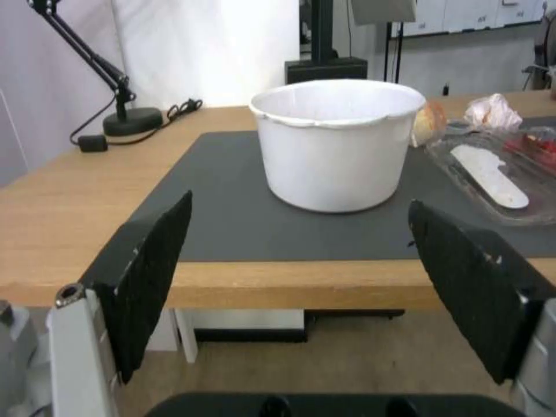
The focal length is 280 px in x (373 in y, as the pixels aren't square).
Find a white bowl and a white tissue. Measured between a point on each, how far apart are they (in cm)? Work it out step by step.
White bowl: at (335, 135), depth ≈ 29.5 cm
White tissue: at (491, 112), depth ≈ 50.7 cm
Gap in the image plane ≈ 33.8 cm
Depth gap = 50.7 − 29.5 = 21.2 cm
Distance = √(gap in the image plane² + depth gap²) = √(33.8² + 21.2²) = 39.9 cm
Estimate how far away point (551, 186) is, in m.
0.354
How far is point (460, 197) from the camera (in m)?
0.350
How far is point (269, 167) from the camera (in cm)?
36.4
